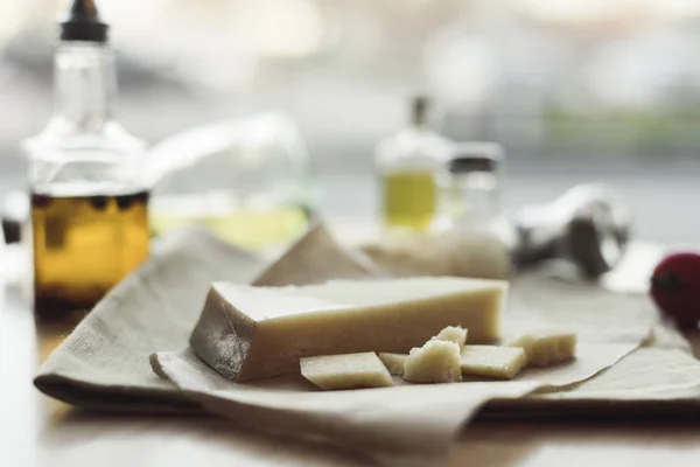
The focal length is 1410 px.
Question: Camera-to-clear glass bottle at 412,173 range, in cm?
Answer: 117.4 cm

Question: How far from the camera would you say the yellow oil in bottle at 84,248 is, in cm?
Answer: 91.0 cm

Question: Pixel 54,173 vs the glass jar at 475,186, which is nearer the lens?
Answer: pixel 54,173

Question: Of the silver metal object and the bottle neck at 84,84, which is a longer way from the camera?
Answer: the silver metal object

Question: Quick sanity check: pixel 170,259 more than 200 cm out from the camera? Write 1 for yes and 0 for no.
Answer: 0

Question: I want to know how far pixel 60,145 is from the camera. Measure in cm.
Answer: 91.6 cm

